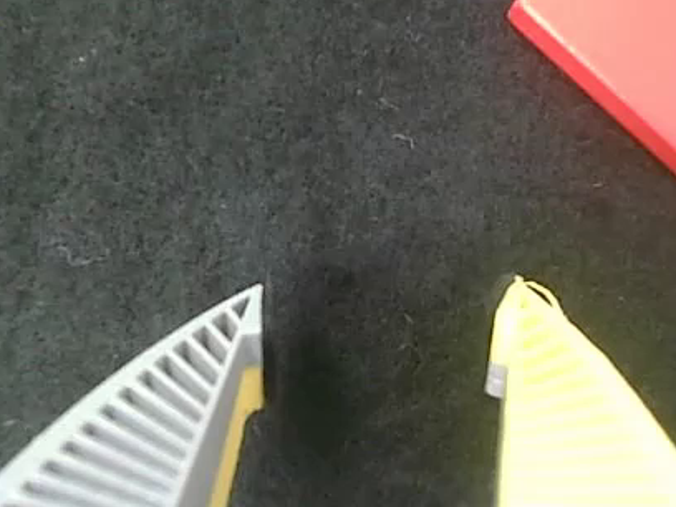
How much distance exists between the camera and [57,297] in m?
0.136

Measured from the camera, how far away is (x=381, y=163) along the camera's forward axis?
0.447 ft

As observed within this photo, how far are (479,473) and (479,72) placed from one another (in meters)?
0.071

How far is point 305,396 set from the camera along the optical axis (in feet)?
0.447

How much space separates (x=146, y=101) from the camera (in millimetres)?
136

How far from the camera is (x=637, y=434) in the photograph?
0.098 m

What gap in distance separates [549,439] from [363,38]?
7.6 centimetres

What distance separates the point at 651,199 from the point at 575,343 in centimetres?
3.8

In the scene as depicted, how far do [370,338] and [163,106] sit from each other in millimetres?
57

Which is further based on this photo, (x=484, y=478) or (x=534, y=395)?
(x=484, y=478)

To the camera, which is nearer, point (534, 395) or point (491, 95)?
point (534, 395)

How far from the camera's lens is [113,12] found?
0.447 ft

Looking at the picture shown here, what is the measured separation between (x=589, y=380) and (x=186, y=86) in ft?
0.275

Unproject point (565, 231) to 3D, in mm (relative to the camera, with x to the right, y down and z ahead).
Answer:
(40, -4, 136)

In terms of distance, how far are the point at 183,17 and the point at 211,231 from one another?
0.040 metres

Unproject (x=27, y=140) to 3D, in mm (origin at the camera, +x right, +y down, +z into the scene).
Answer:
(-57, -21, 136)

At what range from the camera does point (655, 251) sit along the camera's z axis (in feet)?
0.447

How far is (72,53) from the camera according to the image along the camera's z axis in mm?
136

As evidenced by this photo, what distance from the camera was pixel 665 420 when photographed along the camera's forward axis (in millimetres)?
136

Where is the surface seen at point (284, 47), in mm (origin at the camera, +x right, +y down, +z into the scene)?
(-10, -38, 136)
